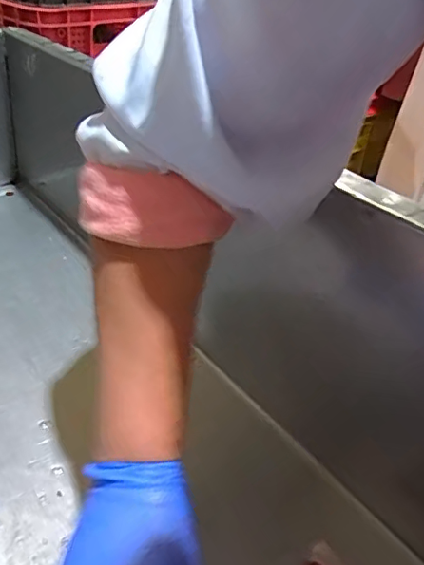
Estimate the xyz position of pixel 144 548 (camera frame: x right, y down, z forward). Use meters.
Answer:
(-0.036, 0.141, 0.298)

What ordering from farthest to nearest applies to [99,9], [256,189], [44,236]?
[99,9]
[44,236]
[256,189]

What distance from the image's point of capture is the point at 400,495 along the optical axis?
18.29 inches

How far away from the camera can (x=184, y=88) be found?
10.01 inches

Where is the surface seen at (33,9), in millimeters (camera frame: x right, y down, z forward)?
(-305, -468, 856)

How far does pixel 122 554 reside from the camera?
29.7cm

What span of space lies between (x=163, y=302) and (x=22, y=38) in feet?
1.627

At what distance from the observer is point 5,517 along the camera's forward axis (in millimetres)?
397

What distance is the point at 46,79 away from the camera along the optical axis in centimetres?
67.2

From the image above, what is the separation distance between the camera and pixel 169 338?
1.059 feet

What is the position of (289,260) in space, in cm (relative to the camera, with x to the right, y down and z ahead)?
(8.8, -2.6, 61.9)

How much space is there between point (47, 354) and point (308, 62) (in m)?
0.399

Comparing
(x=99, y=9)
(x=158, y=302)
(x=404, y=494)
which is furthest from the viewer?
(x=99, y=9)

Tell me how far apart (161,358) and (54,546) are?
0.560 feet

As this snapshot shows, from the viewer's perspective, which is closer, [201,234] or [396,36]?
[396,36]

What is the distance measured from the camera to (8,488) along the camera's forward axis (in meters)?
0.415

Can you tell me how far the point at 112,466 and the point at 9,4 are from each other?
0.857m

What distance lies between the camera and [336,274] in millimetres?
625

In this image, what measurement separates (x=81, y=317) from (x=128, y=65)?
338 mm

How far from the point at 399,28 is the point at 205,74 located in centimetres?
8.5

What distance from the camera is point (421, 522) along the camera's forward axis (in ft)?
1.462

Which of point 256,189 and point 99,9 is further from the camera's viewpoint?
point 99,9

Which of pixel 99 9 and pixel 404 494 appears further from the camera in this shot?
pixel 99 9
